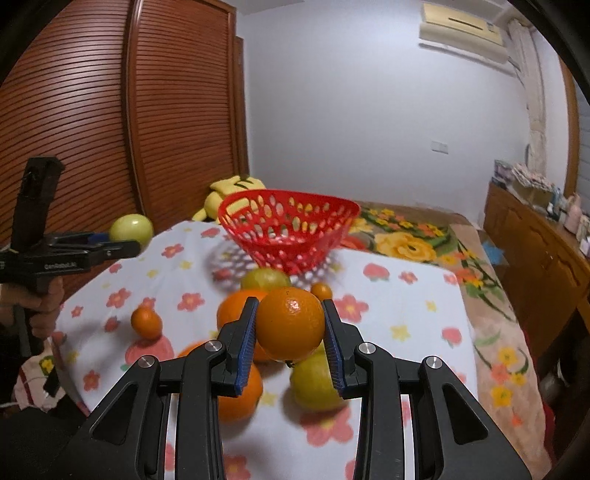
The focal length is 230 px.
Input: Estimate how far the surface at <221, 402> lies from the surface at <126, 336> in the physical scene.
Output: About 0.7 ft apart.
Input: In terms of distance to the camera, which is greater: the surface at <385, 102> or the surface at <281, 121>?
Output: The surface at <281, 121> lies farther out.
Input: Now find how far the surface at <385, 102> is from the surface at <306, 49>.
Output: Estimated: 3.0 ft.
